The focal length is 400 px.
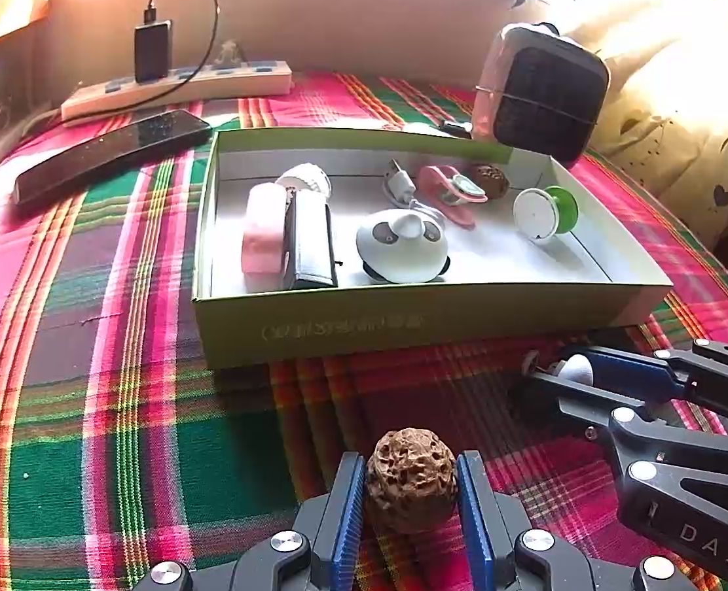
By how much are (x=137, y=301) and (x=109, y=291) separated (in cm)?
1.9

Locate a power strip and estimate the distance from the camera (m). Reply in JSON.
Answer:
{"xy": [180, 87], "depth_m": 0.347}

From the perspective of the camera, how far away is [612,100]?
519mm

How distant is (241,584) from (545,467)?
0.119 meters

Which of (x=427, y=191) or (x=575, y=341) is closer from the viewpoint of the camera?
(x=575, y=341)

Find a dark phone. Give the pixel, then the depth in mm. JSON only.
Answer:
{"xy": [114, 155], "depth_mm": 237}

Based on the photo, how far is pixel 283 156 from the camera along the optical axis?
9.29 inches

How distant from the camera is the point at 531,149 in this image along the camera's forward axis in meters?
0.331

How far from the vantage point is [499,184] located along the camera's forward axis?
0.253 metres

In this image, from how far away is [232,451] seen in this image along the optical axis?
0.121 meters

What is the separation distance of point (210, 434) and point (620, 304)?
0.654ft

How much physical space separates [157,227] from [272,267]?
3.35 inches

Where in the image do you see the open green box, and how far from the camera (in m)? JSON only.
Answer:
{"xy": [409, 325], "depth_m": 0.149}

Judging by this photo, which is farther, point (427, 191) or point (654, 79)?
point (654, 79)

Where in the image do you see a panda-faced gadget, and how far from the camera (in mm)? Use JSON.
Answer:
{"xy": [402, 243], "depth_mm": 184}

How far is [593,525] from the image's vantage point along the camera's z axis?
0.374 ft

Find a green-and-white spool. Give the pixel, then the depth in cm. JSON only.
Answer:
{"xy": [547, 211], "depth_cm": 22.6}

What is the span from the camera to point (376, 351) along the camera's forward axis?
0.159m

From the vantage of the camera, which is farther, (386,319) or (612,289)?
(612,289)

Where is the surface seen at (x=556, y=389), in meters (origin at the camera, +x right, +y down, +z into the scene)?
(0.070, 0.033, 0.132)

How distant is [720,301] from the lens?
0.266m

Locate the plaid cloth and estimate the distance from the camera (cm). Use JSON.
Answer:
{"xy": [102, 413], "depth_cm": 12.2}

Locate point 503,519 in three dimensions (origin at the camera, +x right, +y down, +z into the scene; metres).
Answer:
(0.031, 0.049, 0.076)
